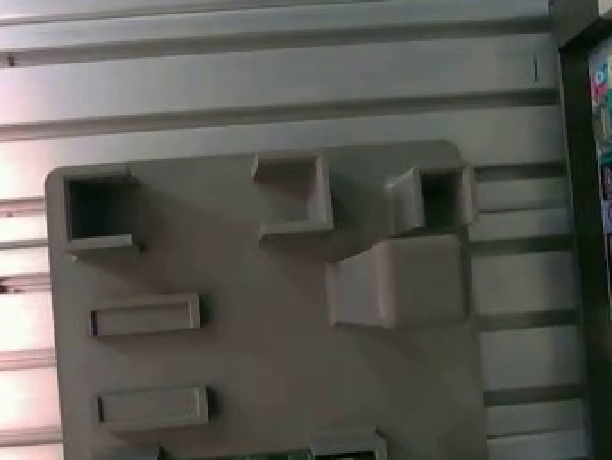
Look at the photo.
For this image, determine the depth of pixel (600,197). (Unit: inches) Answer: Approx. 14.9 in
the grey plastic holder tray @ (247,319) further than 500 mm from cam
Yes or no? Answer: No
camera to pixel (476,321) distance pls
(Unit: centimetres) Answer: Approx. 38.2 cm
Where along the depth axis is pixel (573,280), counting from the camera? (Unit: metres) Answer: Approx. 0.388 m
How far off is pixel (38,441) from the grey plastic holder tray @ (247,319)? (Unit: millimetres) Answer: Approx. 125 mm
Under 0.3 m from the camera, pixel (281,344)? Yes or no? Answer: No
